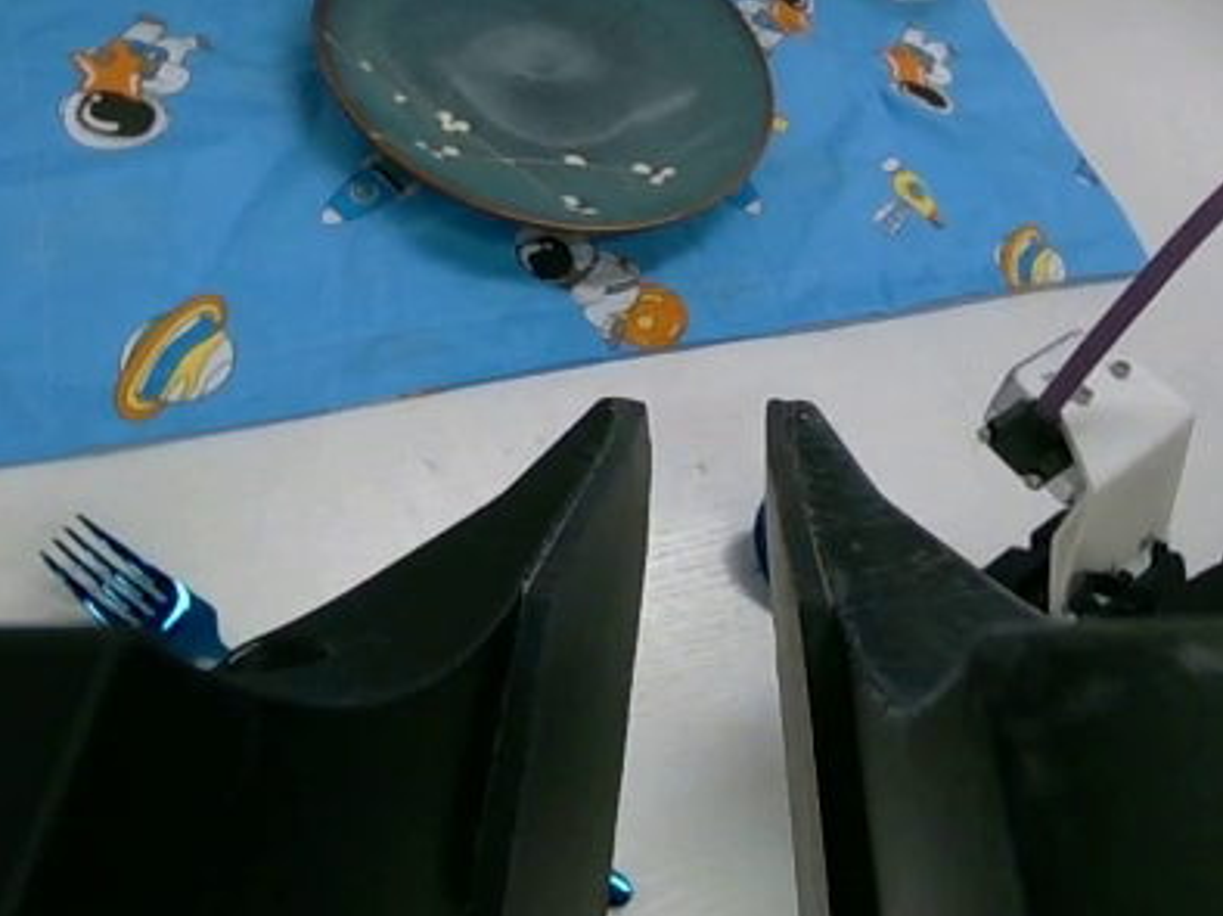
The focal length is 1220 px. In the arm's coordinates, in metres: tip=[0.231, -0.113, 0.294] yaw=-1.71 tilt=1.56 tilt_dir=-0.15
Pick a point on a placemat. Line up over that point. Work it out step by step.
Placemat: at (184, 253)
Going straight down, the gripper lands at: (414, 905)
Error right in the image ≈ -0.123 m
Error up in the image ≈ 0.220 m
Image right, in the arm's axes = (cos(yaw), sin(yaw)) = (cos(-1.71), sin(-1.71)) = (-0.139, -0.990)
Image up, in the arm's axes = (-sin(yaw), cos(yaw)) = (0.990, -0.139)
Move = error right · image right + error up · image up = -0.123 · (-0.139, -0.990) + 0.220 · (0.990, -0.139) = (0.235, 0.091) m
New position = tip + move = (0.231, -0.113) + (0.235, 0.091) = (0.466, -0.022) m
Length of the move = √(0.235² + 0.091²) = 0.252 m
Lined up already (within 0.02 m)? 0.252 ≥ 0.02, so no
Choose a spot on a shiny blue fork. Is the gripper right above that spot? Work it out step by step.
Shiny blue fork: at (113, 582)
Going straight down, the gripper lands at: (414, 905)
Error right in the image ≈ -0.109 m
Error up in the image ≈ 0.086 m
Image right, in the arm's axes = (cos(yaw), sin(yaw)) = (cos(-1.71), sin(-1.71)) = (-0.139, -0.990)
Image up, in the arm's axes = (-sin(yaw), cos(yaw)) = (0.990, -0.139)
Move = error right · image right + error up · image up = -0.109 · (-0.139, -0.990) + 0.086 · (0.990, -0.139) = (0.100, 0.096) m
New position = tip + move = (0.231, -0.113) + (0.100, 0.096) = (0.331, -0.017) m
Length of the move = √(0.100² + 0.096²) = 0.139 m
Lined up (within 0.02 m)? 0.139 ≥ 0.02, so no
